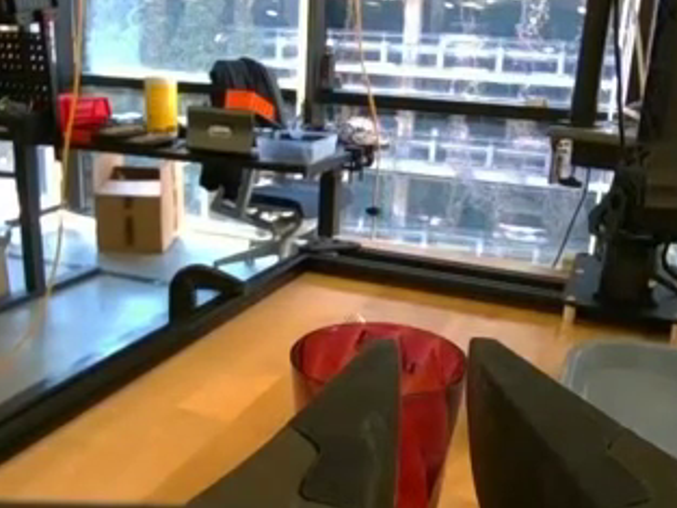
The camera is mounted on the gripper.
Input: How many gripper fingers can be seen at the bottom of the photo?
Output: Two
Input: please estimate depth for the point at (111, 195)
(in feet)
Output: Estimated at 10.0 ft.
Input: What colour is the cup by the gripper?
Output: Red
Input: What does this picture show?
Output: A robot gripper's dark fingers are at a see-through cup on a wooden tabletop, in a workspace with large windows and a cluttered desk behind.
Input: For my depth test, please say which of the point at (349, 433) and the point seen at (643, 394) is the farther object.
Output: That's the point seen at (643, 394).
Input: How much is the distance from the point seen at (643, 394) to the point at (158, 137) in feet?
Output: Close to 6.3 ft.
